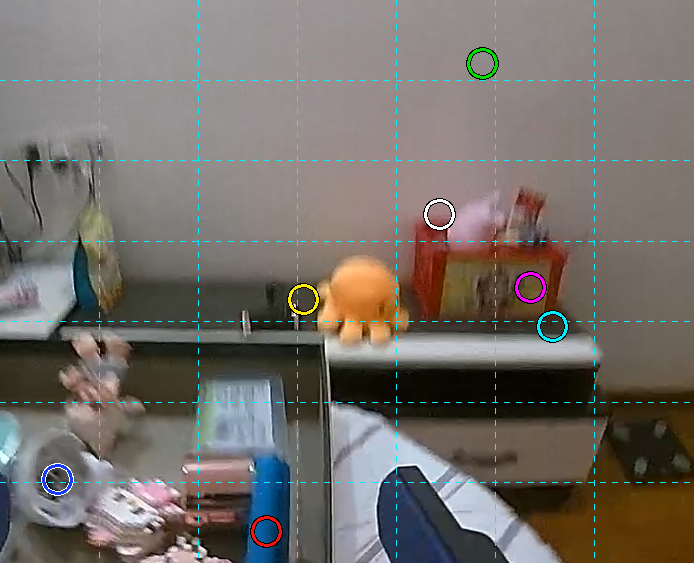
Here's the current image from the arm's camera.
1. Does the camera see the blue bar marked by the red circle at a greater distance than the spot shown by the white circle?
Nope
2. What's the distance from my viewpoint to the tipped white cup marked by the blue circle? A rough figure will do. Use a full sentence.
The distance from the camera to the tipped white cup marked by the blue circle is 0.3 m.
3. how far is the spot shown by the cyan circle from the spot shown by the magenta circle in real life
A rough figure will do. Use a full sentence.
The distance separating the spot shown by the magenta circle and the spot shown by the cyan circle is roughly 0.1 m.
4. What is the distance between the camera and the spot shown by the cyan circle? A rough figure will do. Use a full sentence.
The range from the camera to the spot shown by the cyan circle is 1.3 m.
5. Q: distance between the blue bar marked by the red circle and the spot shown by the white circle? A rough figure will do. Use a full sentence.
The blue bar marked by the red circle and the spot shown by the white circle sit about 1.2 m from each other.
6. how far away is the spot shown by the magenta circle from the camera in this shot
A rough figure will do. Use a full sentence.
The distance between the camera and the spot shown by the magenta circle comes out to 1.3 m.
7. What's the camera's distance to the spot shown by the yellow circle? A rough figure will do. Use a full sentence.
In camera coordinates, the spot shown by the yellow circle has a depth of 1.3 m.
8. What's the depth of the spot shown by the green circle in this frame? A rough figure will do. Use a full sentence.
By my estimate, the spot shown by the green circle is 1.3 m from the camera.
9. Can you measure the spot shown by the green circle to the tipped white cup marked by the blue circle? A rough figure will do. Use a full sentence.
Measured in 3D, the distance from the spot shown by the green circle to the tipped white cup marked by the blue circle is 1.3 m.
